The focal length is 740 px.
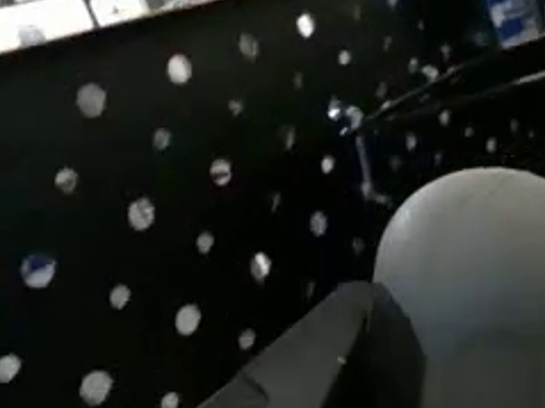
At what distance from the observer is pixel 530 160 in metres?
0.192

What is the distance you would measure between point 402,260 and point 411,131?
0.476 ft

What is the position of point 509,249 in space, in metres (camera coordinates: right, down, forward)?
(0.025, 0.005, 0.076)

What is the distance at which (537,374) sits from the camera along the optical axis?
2.91 inches

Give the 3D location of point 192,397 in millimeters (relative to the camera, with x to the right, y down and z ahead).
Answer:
(-20, 50, 200)

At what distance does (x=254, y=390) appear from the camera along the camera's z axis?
0.072 m

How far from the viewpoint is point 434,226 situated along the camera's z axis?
0.081 metres

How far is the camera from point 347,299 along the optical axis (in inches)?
3.84

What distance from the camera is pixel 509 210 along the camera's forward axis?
79 millimetres

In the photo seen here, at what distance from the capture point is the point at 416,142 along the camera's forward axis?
0.723 feet

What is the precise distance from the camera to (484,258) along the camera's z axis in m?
0.076

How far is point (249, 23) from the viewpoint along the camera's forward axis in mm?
227

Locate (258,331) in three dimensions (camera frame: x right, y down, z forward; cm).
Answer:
(-0.3, 3.6, 21.4)
